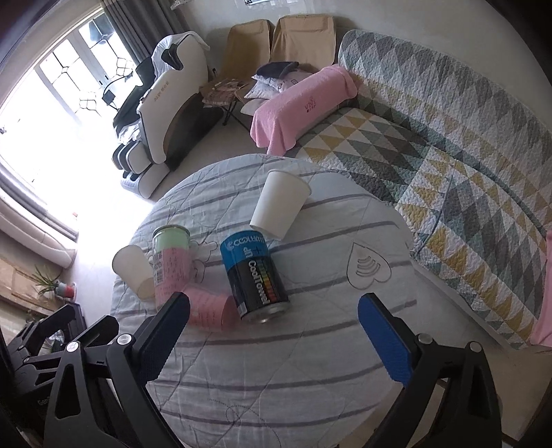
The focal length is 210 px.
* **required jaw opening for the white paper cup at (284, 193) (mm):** 59
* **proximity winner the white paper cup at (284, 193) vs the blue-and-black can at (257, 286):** blue-and-black can
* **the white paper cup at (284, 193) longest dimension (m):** 0.092
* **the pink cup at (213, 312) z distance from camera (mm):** 241
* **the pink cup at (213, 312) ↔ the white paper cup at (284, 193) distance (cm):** 18.2
